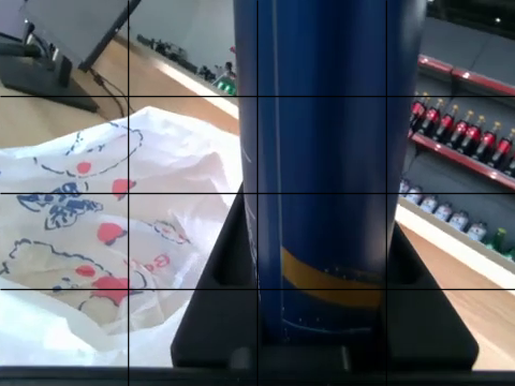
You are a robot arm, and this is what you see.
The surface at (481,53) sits 1.97 meters from the camera.
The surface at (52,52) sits 0.97 meters from the camera.
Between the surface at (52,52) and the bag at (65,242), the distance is 0.84 meters.
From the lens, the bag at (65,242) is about 0.35 meters away.
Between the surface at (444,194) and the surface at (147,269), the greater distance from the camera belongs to the surface at (444,194).
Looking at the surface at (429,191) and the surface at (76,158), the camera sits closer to the surface at (76,158).
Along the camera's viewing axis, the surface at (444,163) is 2.05 meters out.
